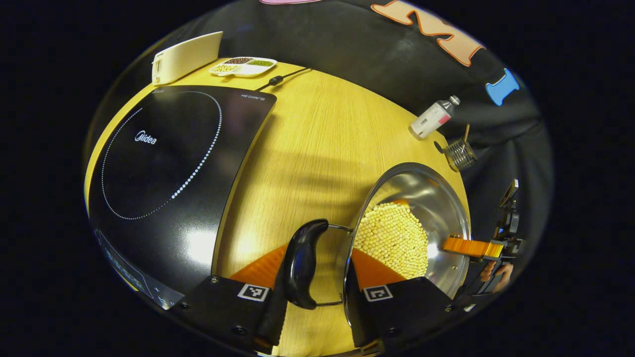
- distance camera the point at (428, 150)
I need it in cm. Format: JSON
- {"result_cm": 37.3}
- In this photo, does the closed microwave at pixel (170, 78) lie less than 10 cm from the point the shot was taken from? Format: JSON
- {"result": null}
